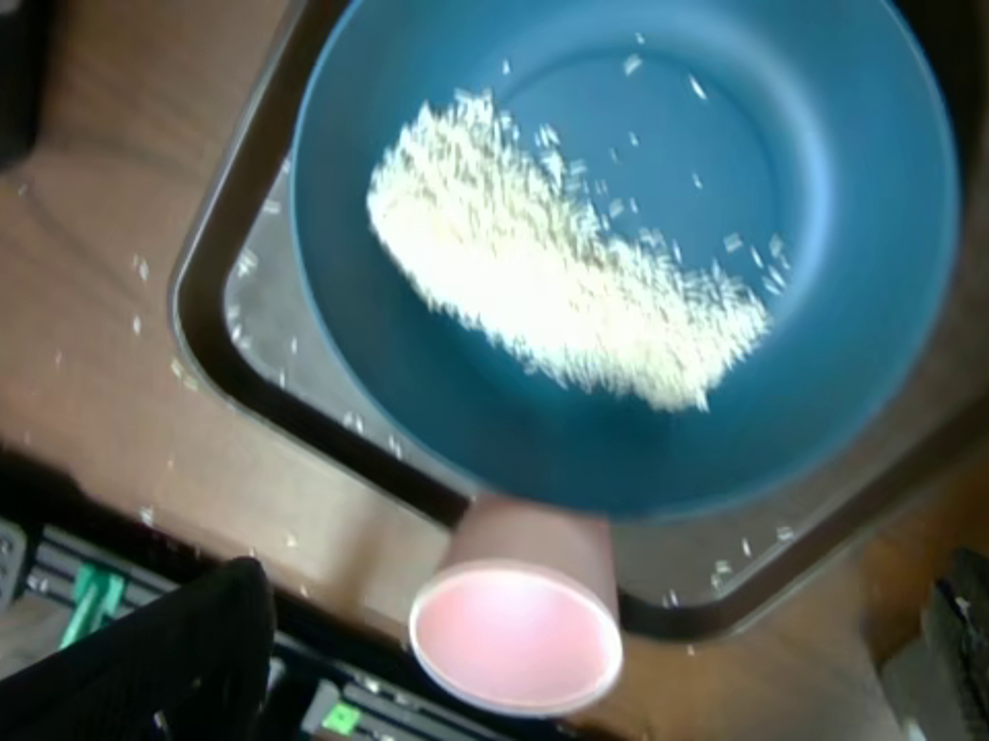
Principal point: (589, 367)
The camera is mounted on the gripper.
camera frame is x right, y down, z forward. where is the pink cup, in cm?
[-2.8, 9.3, 25.7]
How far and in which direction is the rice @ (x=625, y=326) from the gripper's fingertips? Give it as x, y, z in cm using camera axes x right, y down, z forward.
[1.4, -5.1, 16.8]
